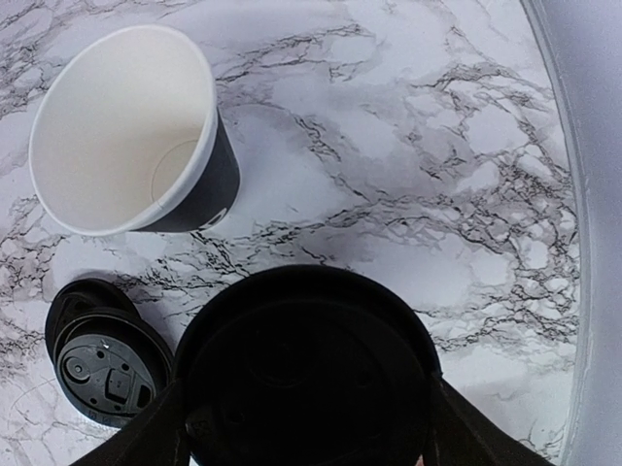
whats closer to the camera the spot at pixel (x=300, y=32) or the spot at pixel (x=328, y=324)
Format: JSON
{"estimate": "spot at pixel (x=328, y=324)"}

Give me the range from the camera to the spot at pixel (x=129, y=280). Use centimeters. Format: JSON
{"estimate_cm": 20.9}

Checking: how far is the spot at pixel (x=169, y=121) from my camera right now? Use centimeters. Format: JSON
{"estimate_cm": 18.2}

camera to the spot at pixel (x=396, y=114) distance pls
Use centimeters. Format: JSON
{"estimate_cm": 22.0}

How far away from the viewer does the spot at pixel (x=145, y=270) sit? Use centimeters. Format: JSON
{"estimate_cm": 21.0}

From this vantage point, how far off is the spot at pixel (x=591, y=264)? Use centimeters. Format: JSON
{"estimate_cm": 20.9}

